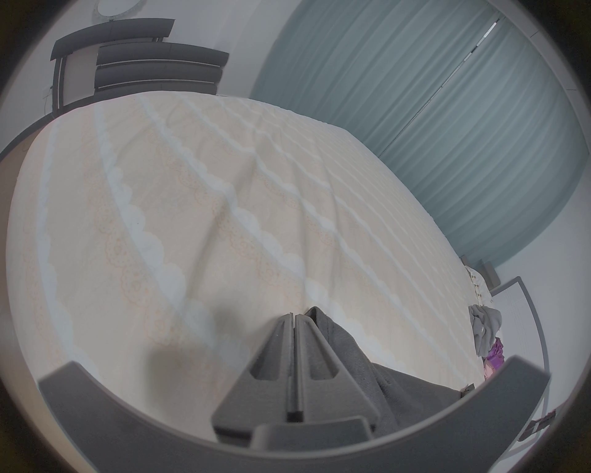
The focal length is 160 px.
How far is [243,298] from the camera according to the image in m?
0.098

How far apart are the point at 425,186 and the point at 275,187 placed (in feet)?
5.106

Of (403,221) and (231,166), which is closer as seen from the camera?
(231,166)

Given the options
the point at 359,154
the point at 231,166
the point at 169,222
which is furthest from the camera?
the point at 359,154

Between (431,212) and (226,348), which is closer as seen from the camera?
(226,348)

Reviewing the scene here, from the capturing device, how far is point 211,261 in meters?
0.100

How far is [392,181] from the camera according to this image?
27.68 inches

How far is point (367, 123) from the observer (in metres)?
1.179

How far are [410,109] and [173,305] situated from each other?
1738 millimetres

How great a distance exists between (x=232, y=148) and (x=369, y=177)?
417 millimetres

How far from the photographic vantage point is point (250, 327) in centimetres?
9.0

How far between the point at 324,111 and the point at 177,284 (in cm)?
185.4

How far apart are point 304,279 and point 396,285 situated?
0.159 m

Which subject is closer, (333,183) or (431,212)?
(333,183)

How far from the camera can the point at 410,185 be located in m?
1.197

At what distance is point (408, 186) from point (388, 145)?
0.401m

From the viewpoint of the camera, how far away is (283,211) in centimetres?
16.2

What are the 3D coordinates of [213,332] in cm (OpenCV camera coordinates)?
(-4.7, 5.6, 7.8)

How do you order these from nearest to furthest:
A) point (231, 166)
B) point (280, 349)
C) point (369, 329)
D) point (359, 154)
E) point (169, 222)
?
point (280, 349) < point (169, 222) < point (369, 329) < point (231, 166) < point (359, 154)

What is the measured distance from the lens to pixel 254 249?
0.123 meters

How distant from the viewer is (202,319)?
0.257 feet

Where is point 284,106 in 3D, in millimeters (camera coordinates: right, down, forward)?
(-124, -1543, 1567)

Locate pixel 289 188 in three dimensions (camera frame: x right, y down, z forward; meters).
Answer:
(-0.007, -0.058, 0.190)
